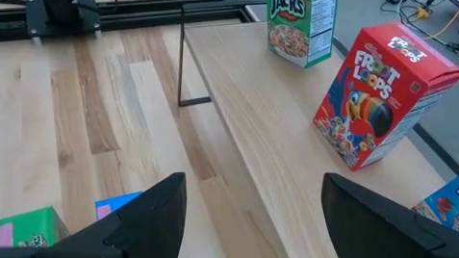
Question: Sliding the red box at x=397, y=75 straight sideways out of the frame, which way is the shorter trip, left or right?
Answer: right

Question: If something struck the red box at x=397, y=75 on its left as seen in the photo, would the red box at x=397, y=75 move toward the middle or the edge of the frame?
Answer: the edge

Question: If the right half of the photo were blacked out, could you still see the green box at x=301, y=1?
Answer: no

